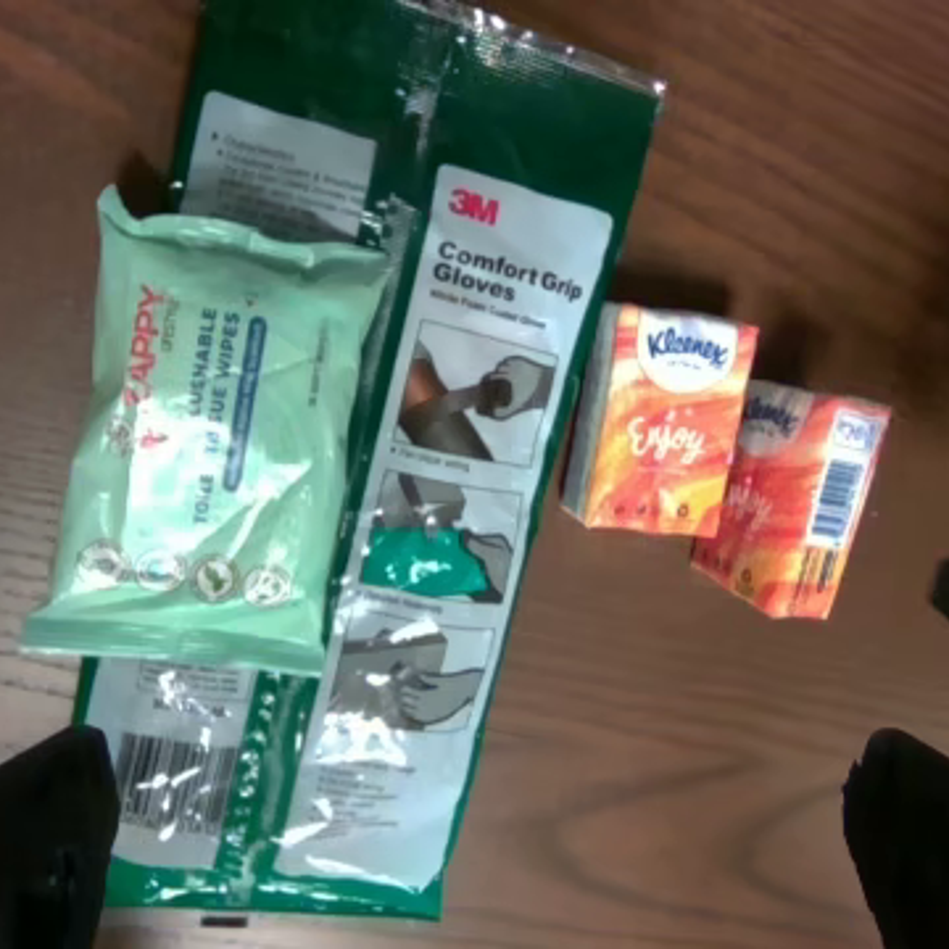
[request] Shifting the barcode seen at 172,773 which way, left or right in the camera view, would widen the horizontal gap between it and the long dark green glove pack seen at 402,127?
a: left
b: right
[reply] a
[request] Making a two-panel strip of the long dark green glove pack seen at 402,127 and the barcode arranged as they are in the photo, which panel goes on the left, the long dark green glove pack seen at 402,127 or the barcode?
a: the long dark green glove pack
b: the barcode
[reply] b
[request] Relative to the gripper in the camera image, which side does the light green wipes pack seen at 233,312 leave unoccupied, right or left?
a: left
b: right
[reply] b
[request] If a loop walks image rows from top to bottom, which of the long dark green glove pack seen at 402,127 or the barcode does it hit first?
a: the long dark green glove pack
b: the barcode
[reply] a
